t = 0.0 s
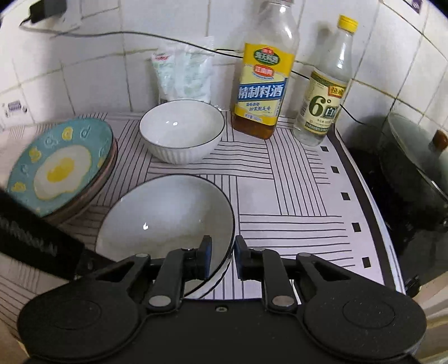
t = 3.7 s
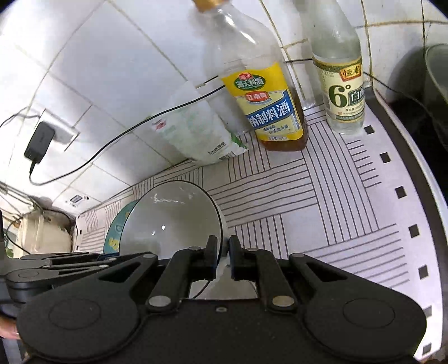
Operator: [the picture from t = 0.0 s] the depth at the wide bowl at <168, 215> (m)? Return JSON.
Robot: {"answer_m": 0.173}
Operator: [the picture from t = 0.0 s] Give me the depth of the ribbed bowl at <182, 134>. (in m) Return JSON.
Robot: {"answer_m": 0.321}
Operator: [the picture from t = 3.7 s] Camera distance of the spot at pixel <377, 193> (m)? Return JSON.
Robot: {"answer_m": 0.225}
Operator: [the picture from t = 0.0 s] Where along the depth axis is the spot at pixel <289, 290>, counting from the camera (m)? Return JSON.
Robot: {"answer_m": 0.063}
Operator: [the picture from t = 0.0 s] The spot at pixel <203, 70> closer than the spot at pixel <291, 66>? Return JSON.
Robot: {"answer": false}
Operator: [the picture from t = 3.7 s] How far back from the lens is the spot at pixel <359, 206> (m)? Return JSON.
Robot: {"answer_m": 0.233}
